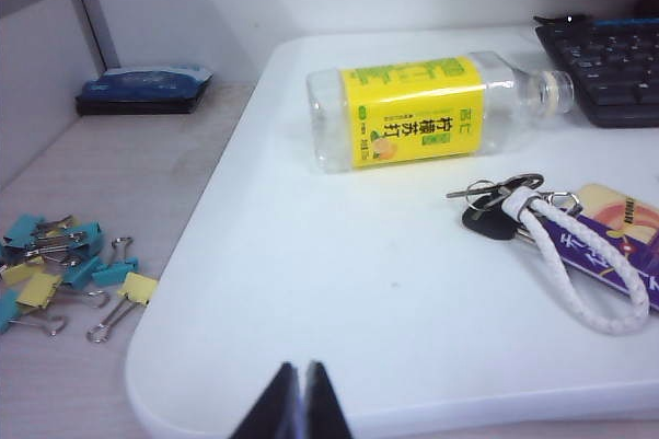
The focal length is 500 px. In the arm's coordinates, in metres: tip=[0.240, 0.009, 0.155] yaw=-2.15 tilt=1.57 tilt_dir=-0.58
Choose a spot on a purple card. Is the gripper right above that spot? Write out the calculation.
Purple card: pixel (640, 253)
Where the gripper would land: below the picture
Gap right in the picture ≈ 0.141 m
Gap up in the picture ≈ 0.128 m
Picture right, in the arm's axes = (cos(yaw), sin(yaw)) = (cos(-2.15), sin(-2.15)) = (-0.547, -0.837)
Picture up, in the arm's axes = (-sin(yaw), cos(yaw)) = (0.837, -0.547)
Move = gap right · picture right + gap up · picture up = 0.141 · (-0.547, -0.837) + 0.128 · (0.837, -0.547) = (0.030, -0.188) m
Goal = tip + move = (0.240, 0.009) + (0.030, -0.188) = (0.270, -0.179) m
Distance to move = √(0.030² + (-0.188)²) = 0.190 m
Lined up (within 0.02 m)? 0.190 ≥ 0.02, so no
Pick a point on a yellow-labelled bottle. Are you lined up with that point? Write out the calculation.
Yellow-labelled bottle: pixel (417, 111)
Where the gripper would land: below the picture
Gap right in the picture ≈ 0.044 m
Gap up in the picture ≈ 0.221 m
Picture right, in the arm's axes = (cos(yaw), sin(yaw)) = (cos(-2.15), sin(-2.15)) = (-0.547, -0.837)
Picture up, in the arm's axes = (-sin(yaw), cos(yaw)) = (0.837, -0.547)
Move = gap right · picture right + gap up · picture up = 0.044 · (-0.547, -0.837) + 0.221 · (0.837, -0.547) = (0.161, -0.158) m
Goal = tip + move = (0.240, 0.009) + (0.161, -0.158) = (0.401, -0.149) m
Distance to move = √(0.161² + (-0.158)²) = 0.226 m
Lined up (within 0.02 m)? 0.226 ≥ 0.02, so no
